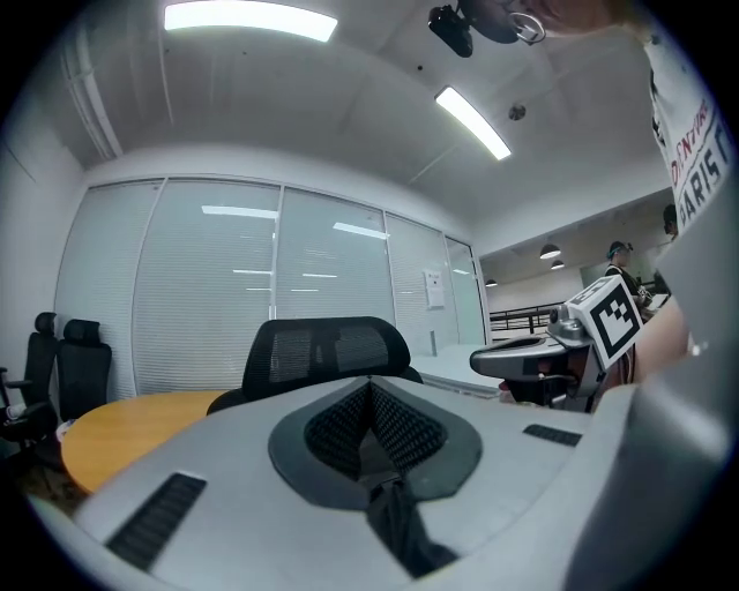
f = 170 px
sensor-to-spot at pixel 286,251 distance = 4 ft
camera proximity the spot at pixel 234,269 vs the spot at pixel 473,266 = The spot at pixel 234,269
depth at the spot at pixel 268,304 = 4 ft
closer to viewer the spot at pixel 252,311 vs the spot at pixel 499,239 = The spot at pixel 252,311
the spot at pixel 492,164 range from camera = 7 ft
